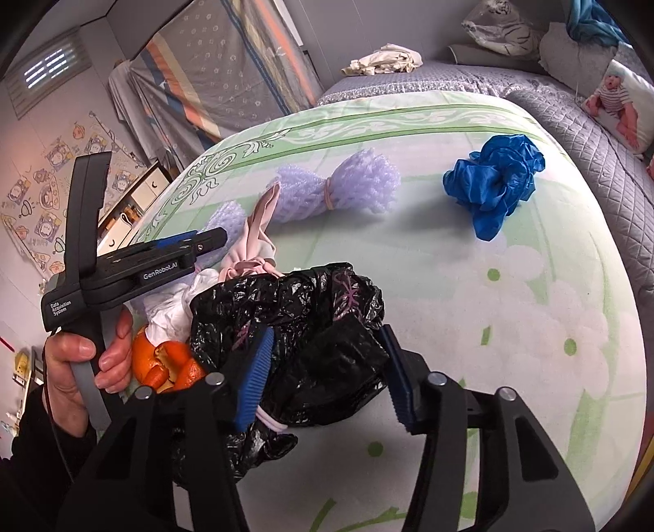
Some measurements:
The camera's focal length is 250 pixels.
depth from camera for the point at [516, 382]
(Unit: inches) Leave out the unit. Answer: 3.3
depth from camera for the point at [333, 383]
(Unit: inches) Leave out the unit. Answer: 3.6
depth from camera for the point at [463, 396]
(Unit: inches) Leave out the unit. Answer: 2.5
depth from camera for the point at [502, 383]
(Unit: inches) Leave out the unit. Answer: 3.4
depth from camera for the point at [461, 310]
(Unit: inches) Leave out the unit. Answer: 4.7
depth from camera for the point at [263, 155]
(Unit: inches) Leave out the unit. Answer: 14.3
